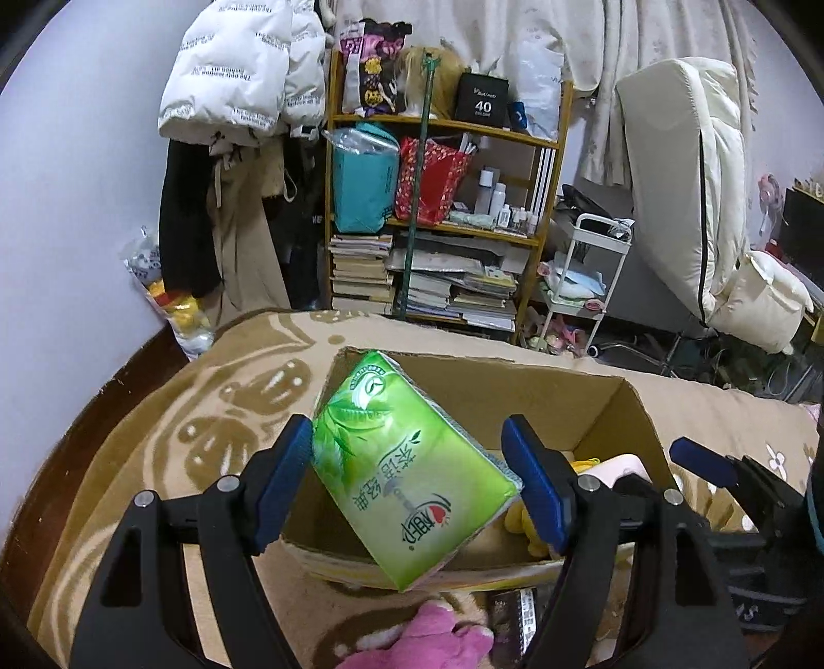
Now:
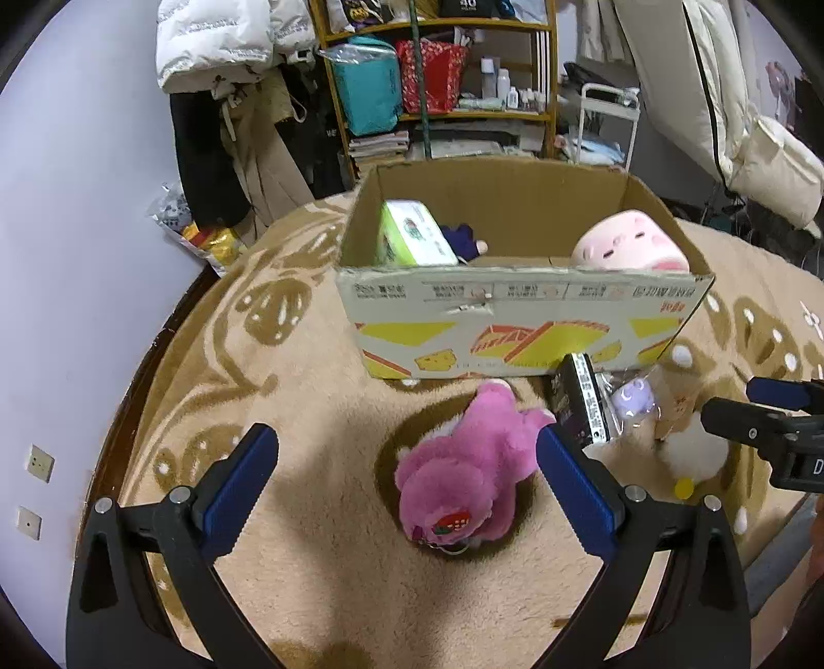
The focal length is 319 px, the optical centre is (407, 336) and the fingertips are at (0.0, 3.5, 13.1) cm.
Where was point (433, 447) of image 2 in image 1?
[372, 661]
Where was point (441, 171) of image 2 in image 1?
[422, 365]
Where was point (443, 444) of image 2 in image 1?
[381, 660]
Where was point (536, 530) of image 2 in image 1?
out of view
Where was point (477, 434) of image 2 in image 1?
[414, 659]
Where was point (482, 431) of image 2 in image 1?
[419, 658]
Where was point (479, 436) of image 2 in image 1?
[416, 661]
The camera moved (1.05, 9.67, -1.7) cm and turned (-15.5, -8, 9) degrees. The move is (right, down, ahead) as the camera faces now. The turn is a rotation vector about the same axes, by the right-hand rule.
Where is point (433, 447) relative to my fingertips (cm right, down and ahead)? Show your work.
Same point in image 1: (372, 661)
Lens distortion: too large to triangulate
Depth by eye ≈ 18.1 cm
Right of the camera ≈ 1.6 cm
Down from the camera ≈ 6.6 cm
Offset = (right, down, depth) - fingertips = (1.6, 6.6, 18.1) - (0.0, 3.5, 13.1) = (1.6, 3.1, 5.0) cm
Between the fingers? no
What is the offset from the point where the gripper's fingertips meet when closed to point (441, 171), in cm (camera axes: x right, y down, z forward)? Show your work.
Same point in image 1: (422, 365)
Lens distortion: too large to triangulate
Depth by eye ≈ 24.3 cm
Right of the camera ≈ 2.9 cm
Down from the camera ≈ -13.9 cm
Offset = (right, down, depth) - fingertips = (2.9, -13.9, 24.3) - (0.0, 3.5, 13.1) = (2.9, -17.4, 11.2) cm
Between the fingers? no
